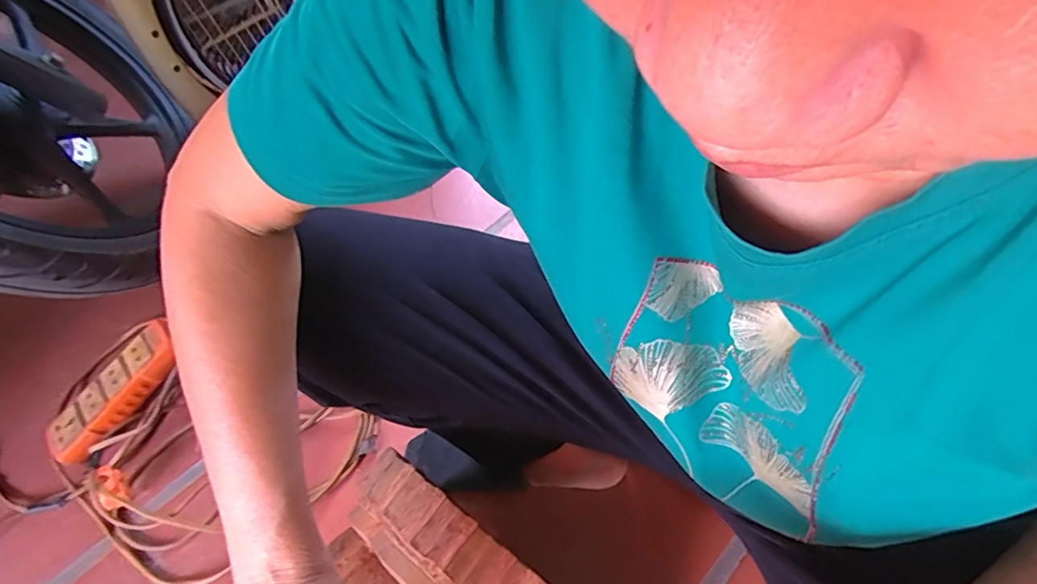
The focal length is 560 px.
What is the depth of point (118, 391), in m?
0.665
